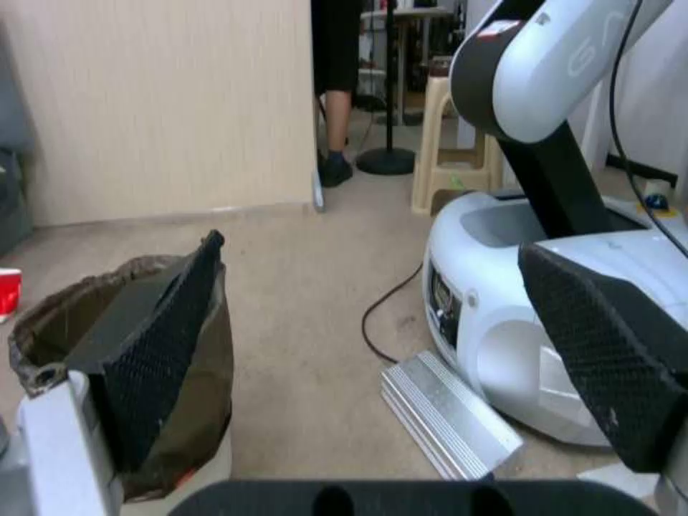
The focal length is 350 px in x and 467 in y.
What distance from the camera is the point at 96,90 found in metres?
1.35

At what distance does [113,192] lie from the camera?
57.76 inches

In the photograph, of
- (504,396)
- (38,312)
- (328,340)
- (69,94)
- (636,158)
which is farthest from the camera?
(636,158)

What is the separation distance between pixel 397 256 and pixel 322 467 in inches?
27.57

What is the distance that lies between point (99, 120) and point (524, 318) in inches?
62.51

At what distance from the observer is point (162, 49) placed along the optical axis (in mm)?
1347

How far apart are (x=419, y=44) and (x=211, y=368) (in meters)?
4.86

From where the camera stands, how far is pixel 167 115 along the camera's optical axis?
141.7cm

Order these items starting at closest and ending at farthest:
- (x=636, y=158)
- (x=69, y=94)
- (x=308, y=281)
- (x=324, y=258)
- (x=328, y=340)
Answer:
(x=328, y=340)
(x=308, y=281)
(x=324, y=258)
(x=69, y=94)
(x=636, y=158)

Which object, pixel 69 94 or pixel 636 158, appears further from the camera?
pixel 636 158

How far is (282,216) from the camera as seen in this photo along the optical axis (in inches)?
59.01

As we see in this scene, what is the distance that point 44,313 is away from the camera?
0.47 metres

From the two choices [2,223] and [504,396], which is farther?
[2,223]

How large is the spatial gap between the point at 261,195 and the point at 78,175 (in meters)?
0.74

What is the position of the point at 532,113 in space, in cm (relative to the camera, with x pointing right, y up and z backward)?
(28.1, 16.4, -52.3)

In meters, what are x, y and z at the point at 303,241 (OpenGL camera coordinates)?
(-0.157, 0.049, -1.300)

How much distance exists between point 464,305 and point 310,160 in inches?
42.40

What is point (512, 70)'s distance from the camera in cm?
52.1

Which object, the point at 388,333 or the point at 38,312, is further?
the point at 388,333

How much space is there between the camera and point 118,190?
4.819 ft

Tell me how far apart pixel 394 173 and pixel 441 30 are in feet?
11.49

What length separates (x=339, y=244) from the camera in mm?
1273

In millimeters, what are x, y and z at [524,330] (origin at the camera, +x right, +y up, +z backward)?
(289, -86, -563)
